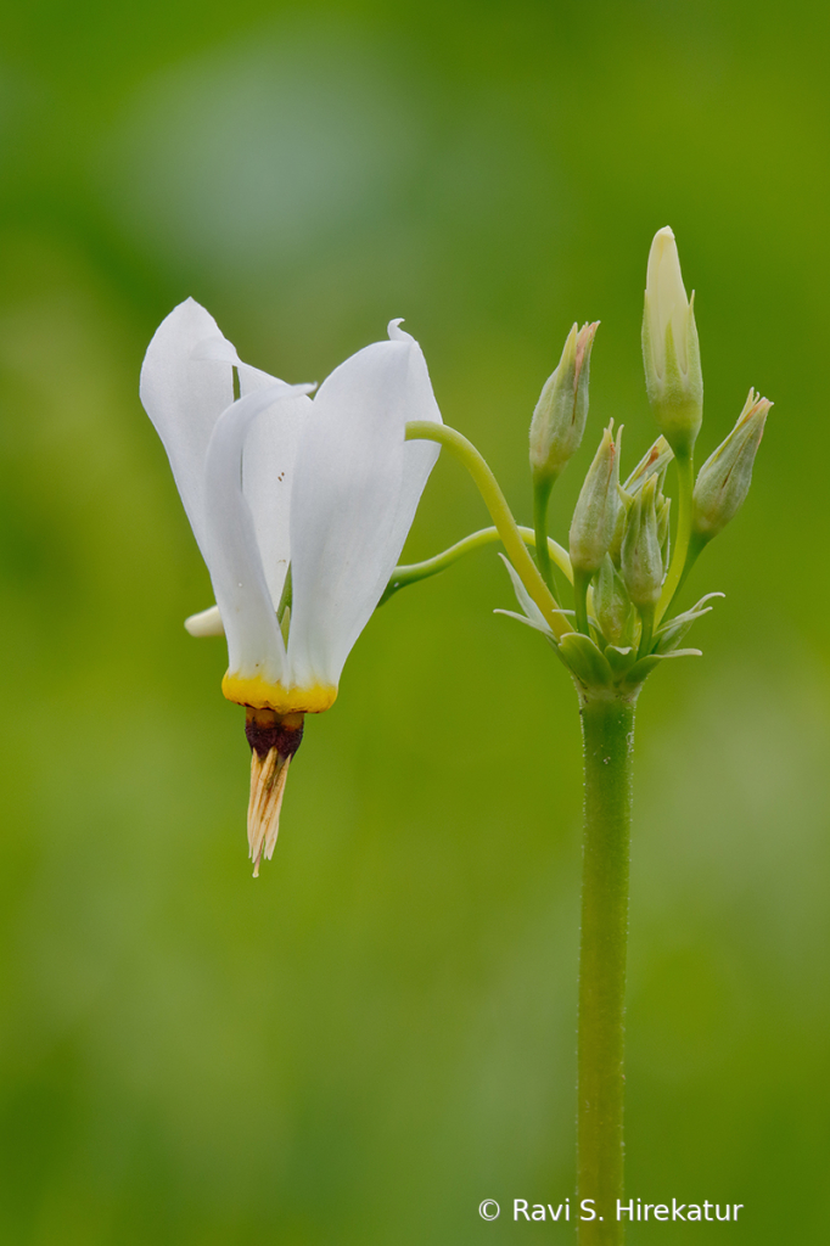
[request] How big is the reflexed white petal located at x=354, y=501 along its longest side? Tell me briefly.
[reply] Estimated 1.9 centimetres.
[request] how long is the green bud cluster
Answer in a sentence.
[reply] It measures roughly 2.5 centimetres.
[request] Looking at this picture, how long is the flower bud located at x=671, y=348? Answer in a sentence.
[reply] I'd put the flower bud located at x=671, y=348 at 1.3 centimetres.
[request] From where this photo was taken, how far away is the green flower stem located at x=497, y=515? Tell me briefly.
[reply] Roughly 9.6 centimetres.
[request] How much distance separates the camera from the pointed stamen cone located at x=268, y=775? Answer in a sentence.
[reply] The pointed stamen cone located at x=268, y=775 sits about 9.9 centimetres away.
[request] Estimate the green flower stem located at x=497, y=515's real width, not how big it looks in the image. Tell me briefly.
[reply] Somewhere near 0.1 centimetres.
